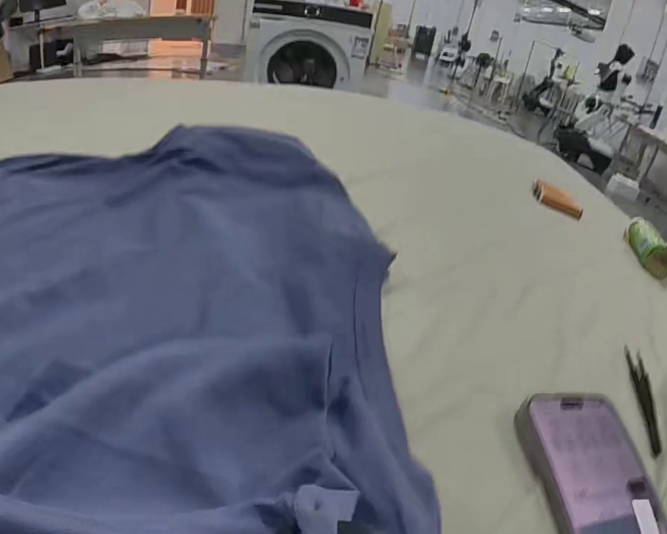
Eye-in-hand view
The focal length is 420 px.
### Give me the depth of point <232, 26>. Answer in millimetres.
The distance from the camera to point <232, 26> is 6010 mm.

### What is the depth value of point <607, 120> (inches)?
Point <607, 120> is at a depth of 161.7 in.

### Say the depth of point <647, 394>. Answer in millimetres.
In camera coordinates, point <647, 394> has a depth of 263 mm.

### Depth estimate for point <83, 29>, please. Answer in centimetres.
Measured from the camera, point <83, 29> is 176.9 cm away.

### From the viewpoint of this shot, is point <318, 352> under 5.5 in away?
Nope.

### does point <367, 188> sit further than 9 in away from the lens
Yep.

